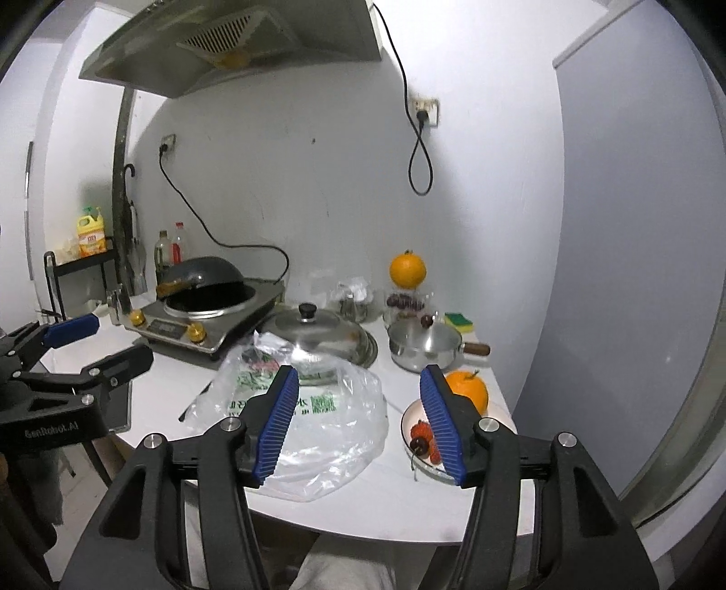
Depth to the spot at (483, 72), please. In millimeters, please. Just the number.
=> 600
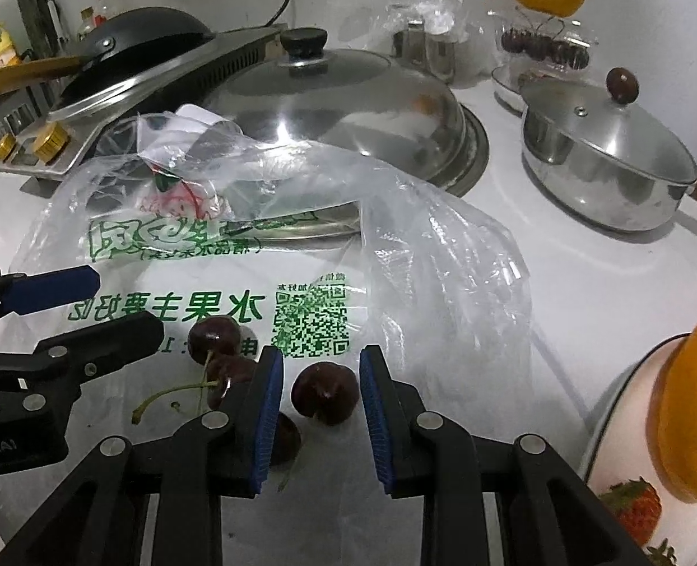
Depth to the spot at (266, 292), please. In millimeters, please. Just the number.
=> 193
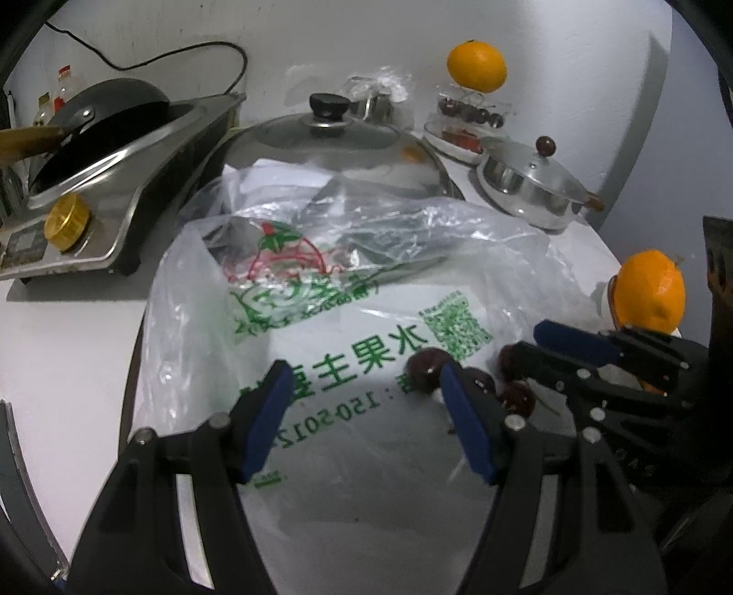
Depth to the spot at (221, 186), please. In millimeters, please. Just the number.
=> 134
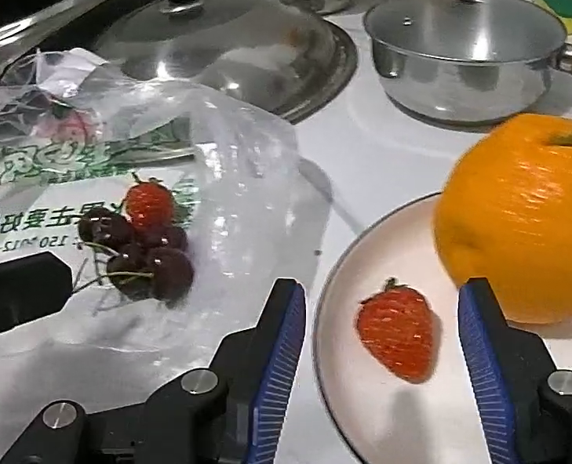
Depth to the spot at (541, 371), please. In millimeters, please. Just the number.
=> 78
